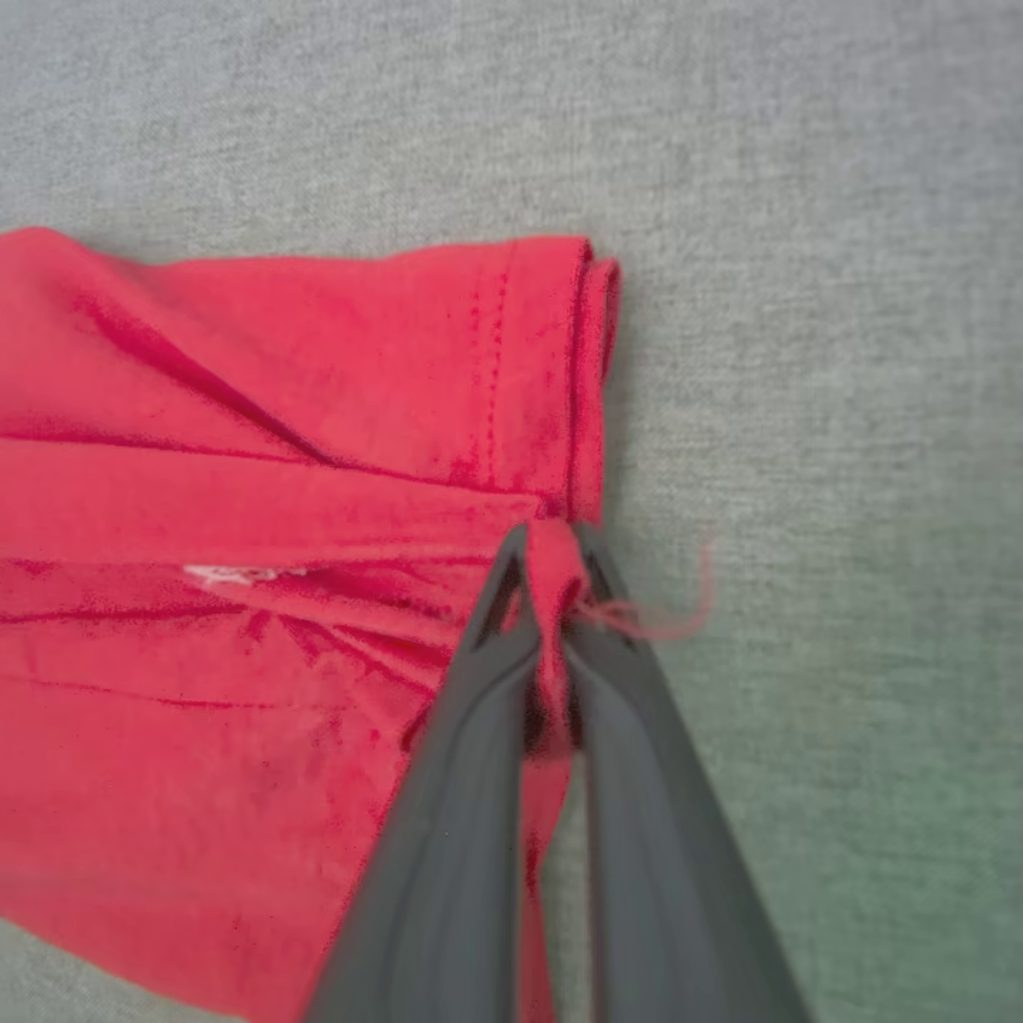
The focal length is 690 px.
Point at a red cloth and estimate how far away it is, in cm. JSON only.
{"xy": [235, 449], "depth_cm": 13.6}
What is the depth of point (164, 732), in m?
0.14
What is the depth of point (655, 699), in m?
0.07
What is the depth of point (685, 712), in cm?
11.0
